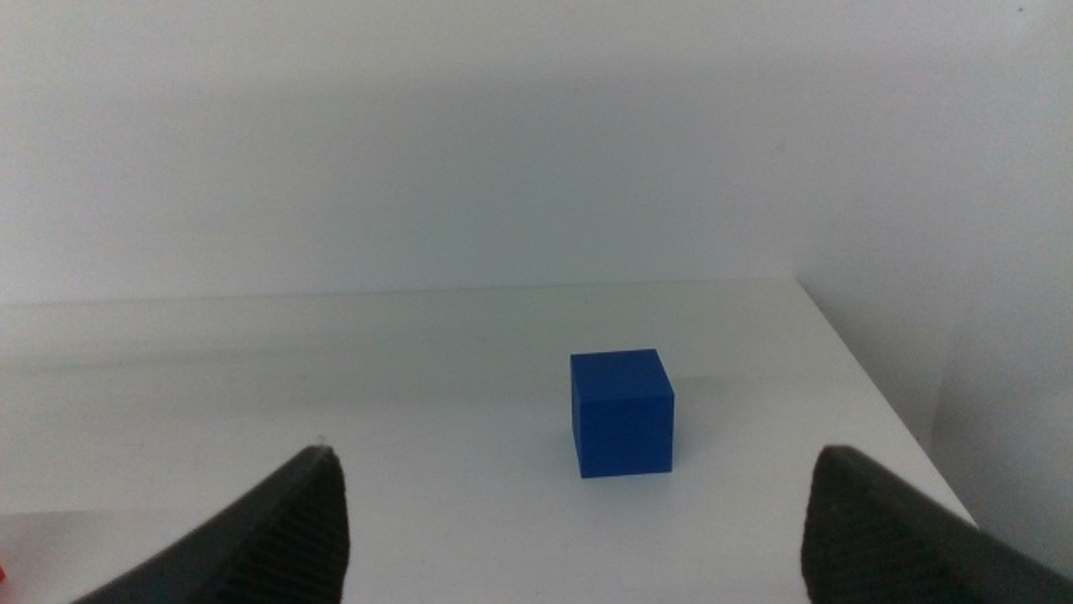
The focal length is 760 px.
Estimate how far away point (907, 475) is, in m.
0.416
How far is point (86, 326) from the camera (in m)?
0.616
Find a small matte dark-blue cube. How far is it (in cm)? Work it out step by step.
Pixel: (621, 413)
Edge pixels: (619, 351), (628, 475)
Size in pixels = sqrt((628 - 619)^2 + (475 - 351)^2) = 124 px
Physical size ≈ 6.8 cm
Distance from the camera = focal length * physical size / size in pixels = 760 * 6.8 / 124 = 41.7 cm
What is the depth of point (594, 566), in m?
0.365
